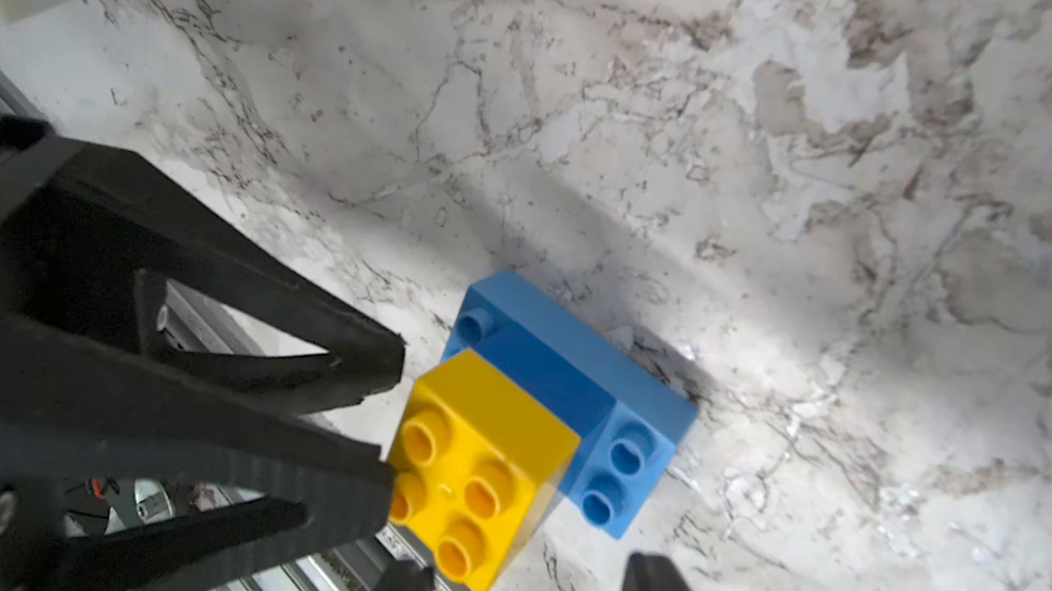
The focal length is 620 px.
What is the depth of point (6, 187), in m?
0.121
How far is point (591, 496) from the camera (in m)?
0.151
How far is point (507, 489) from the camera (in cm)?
11.7
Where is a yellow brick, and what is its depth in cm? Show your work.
Position in the image: (479, 451)
Opposite edges: (415, 534), (524, 392)
Apparent size = √((524 − 415)² + (534 − 392)²) = 179 px
Physical size ≈ 3.5 cm
Distance = focal length × physical size ÷ apparent size = 620 × 3.5 ÷ 179 = 12.1 cm
